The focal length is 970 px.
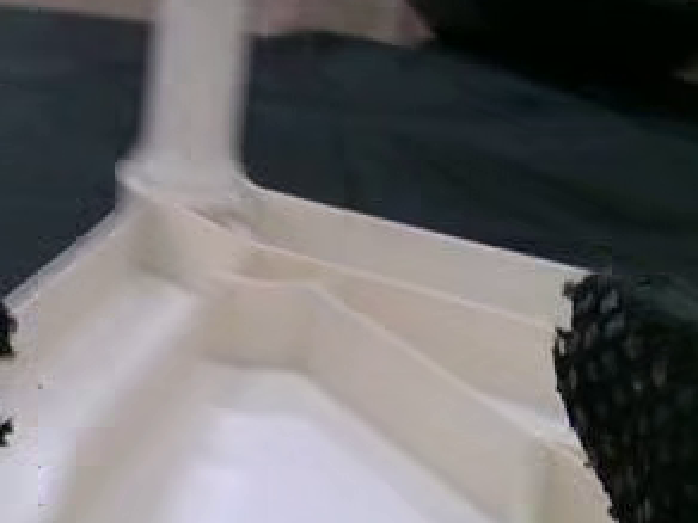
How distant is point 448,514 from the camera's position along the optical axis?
0.290 meters

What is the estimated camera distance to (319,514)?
0.280m

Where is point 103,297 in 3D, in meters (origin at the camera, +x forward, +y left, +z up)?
(0.352, 0.091, -0.013)

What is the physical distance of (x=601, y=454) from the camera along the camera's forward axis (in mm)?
98

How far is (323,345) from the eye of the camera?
13.71 inches

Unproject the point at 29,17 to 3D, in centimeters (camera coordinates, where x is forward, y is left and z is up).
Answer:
(77.2, 26.5, 20.5)

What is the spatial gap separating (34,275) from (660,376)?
0.343 meters

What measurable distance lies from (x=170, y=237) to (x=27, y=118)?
21.9cm

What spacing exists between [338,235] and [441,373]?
0.370 ft

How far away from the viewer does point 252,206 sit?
419mm

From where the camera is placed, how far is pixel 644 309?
0.307 feet

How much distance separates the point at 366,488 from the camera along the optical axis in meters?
0.294

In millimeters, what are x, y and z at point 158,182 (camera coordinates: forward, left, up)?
(408, 82, 35)

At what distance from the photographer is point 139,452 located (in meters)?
0.286

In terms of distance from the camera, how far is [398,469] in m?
0.305
